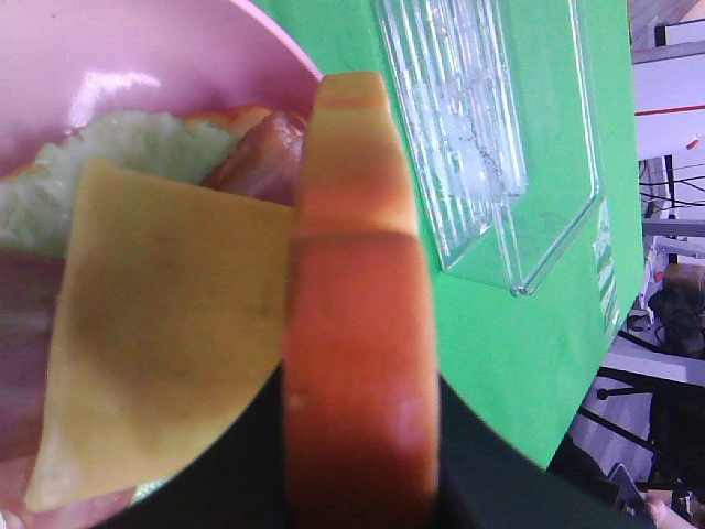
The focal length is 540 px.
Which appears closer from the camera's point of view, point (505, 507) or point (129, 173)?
point (505, 507)

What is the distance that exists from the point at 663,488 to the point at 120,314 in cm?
271.0

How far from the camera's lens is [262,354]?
0.169 metres

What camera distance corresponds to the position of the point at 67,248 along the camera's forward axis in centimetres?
12.8

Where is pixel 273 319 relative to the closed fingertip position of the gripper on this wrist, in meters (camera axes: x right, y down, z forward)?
(-0.024, -0.007, 0.051)

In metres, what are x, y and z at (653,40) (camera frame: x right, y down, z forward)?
(1.944, -1.283, 3.516)

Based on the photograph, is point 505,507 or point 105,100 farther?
point 105,100

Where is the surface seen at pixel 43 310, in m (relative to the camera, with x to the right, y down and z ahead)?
(-0.070, 0.016, 0.125)

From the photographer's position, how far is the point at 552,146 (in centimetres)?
37.2

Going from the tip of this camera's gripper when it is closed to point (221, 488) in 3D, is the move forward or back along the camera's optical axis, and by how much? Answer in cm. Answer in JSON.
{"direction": "back", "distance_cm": 5.3}

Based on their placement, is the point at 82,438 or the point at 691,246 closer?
the point at 82,438

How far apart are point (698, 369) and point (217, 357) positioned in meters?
1.993

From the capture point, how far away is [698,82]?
1463mm

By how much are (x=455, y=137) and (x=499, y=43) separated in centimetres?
11.7

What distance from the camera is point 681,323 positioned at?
2.081 metres

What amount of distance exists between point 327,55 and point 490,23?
15.2cm

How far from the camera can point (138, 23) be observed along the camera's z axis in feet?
0.521

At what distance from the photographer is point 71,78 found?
0.152 metres

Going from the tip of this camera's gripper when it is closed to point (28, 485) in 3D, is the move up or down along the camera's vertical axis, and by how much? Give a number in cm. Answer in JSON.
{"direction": "down", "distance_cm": 2.4}

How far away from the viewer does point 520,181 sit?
379mm

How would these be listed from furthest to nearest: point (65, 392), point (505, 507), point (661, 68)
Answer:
1. point (661, 68)
2. point (65, 392)
3. point (505, 507)

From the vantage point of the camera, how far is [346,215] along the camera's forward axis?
0.069 metres

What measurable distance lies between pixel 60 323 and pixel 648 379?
229.8cm

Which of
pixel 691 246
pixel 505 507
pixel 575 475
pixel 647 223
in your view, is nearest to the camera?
pixel 505 507

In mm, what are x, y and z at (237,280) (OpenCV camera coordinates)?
(-33, 12, 161)

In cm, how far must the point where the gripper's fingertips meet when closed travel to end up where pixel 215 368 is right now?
5.3

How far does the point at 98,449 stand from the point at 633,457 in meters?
3.524
